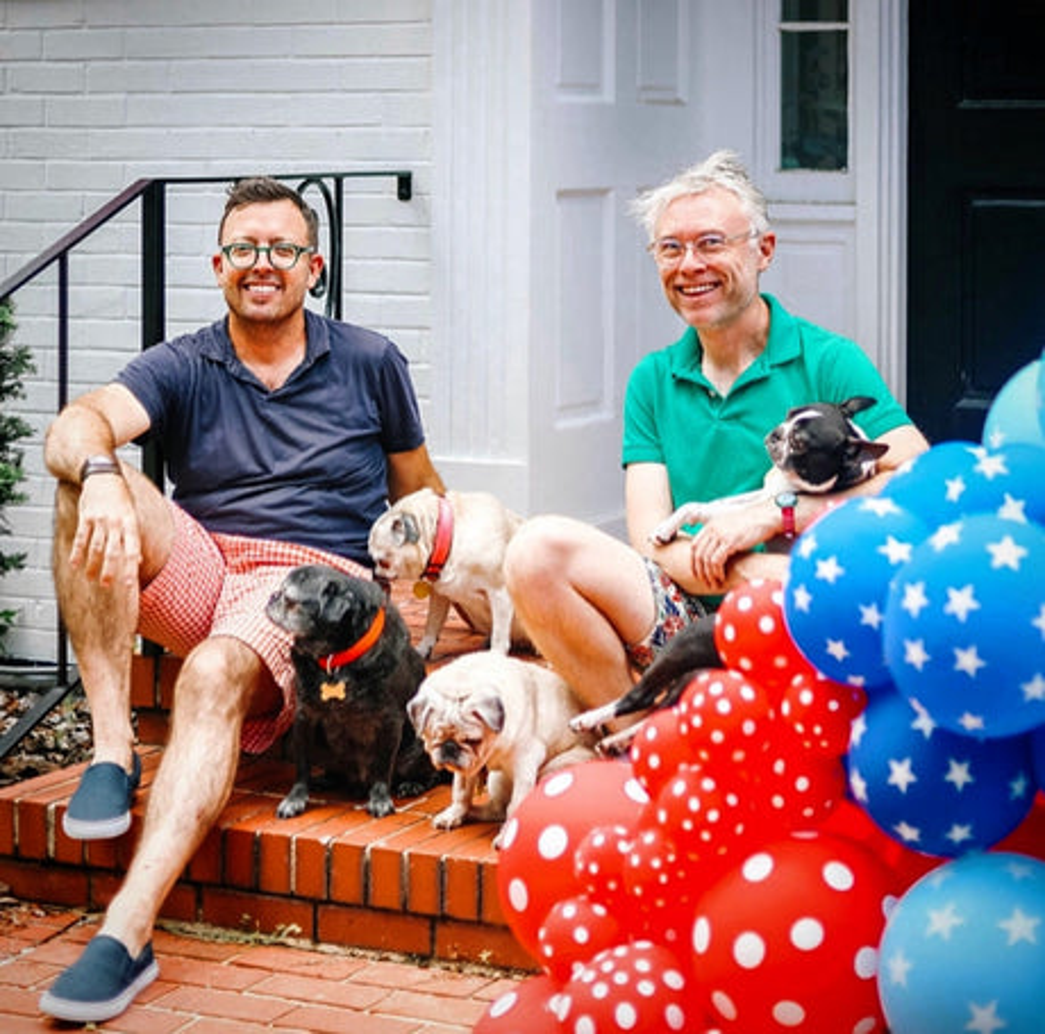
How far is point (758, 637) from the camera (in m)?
2.357
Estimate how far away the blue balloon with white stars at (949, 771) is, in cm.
211.3
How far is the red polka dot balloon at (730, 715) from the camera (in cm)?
233.6
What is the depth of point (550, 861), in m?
2.705
